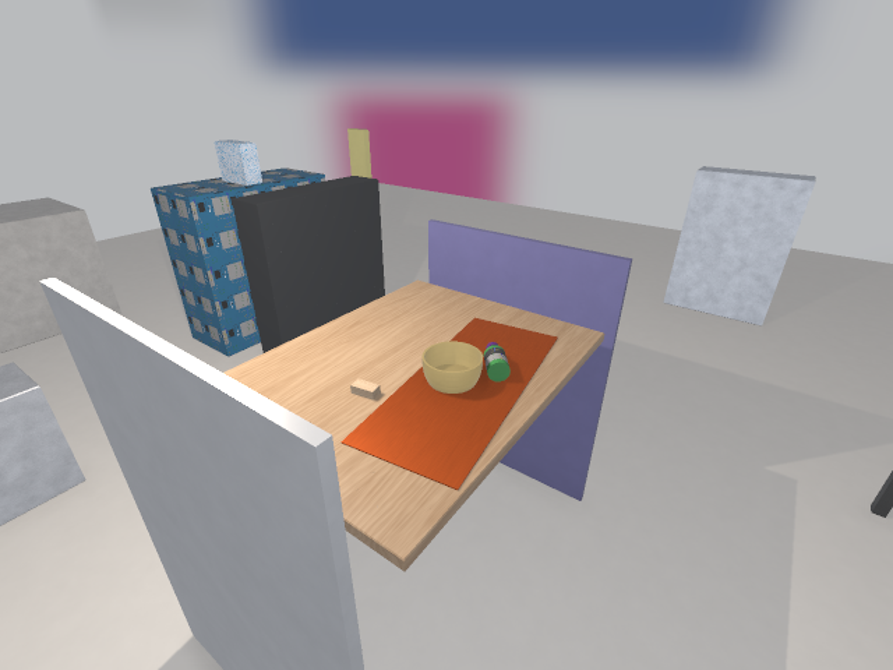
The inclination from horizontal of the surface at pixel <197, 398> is 90°.
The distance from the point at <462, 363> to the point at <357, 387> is 25.1cm.
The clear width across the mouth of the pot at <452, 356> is 12.4cm.
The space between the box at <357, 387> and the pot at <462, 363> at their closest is 9.9cm.
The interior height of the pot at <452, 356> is 5.4cm.
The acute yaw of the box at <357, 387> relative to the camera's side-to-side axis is 26°.
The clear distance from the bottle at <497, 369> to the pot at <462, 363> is 1.3cm.
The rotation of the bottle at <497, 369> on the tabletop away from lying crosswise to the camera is 88°.
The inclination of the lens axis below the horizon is 28°.
